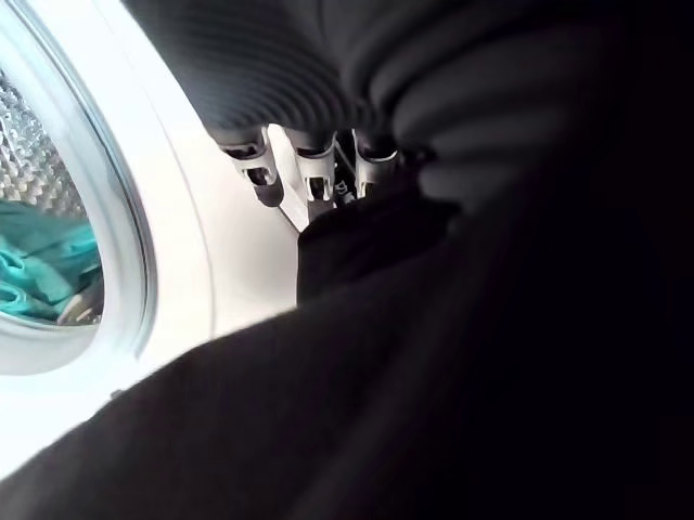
[request] how much deeper in the frame is the spot at (218, 231) than the spot at (432, 314)
Tell me briefly.
[reply] Around 15.9 cm deeper.
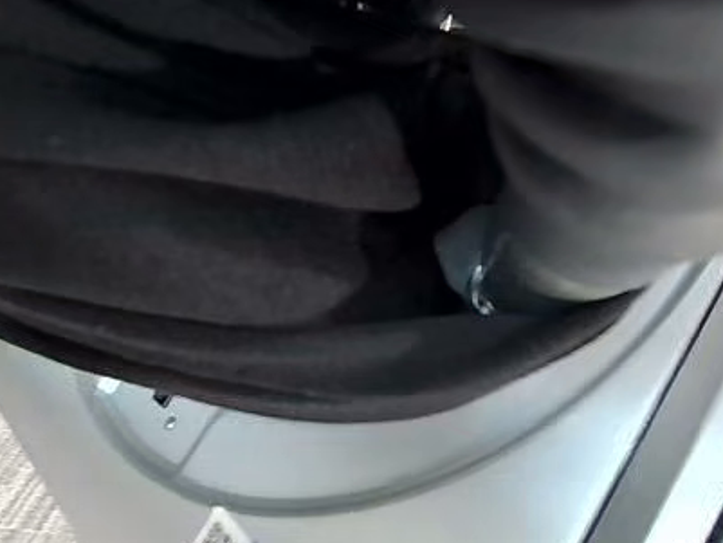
[request] how much deeper in the frame is the spot at (637, 311) than the spot at (502, 239)
Tell me briefly.
[reply] Around 13.6 cm deeper.
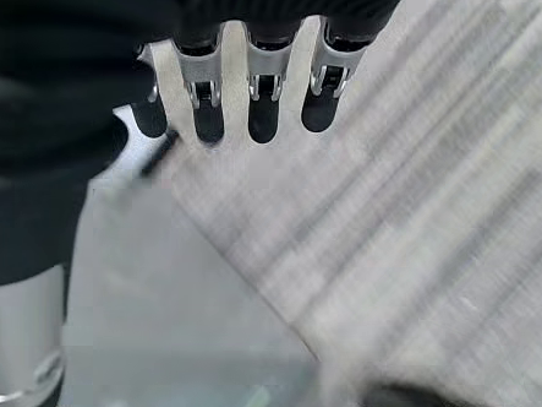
[request] how much deeper in the frame is the spot at (487, 186) than the spot at (488, 402)
Tell me briefly.
[reply] Around 8.5 cm deeper.
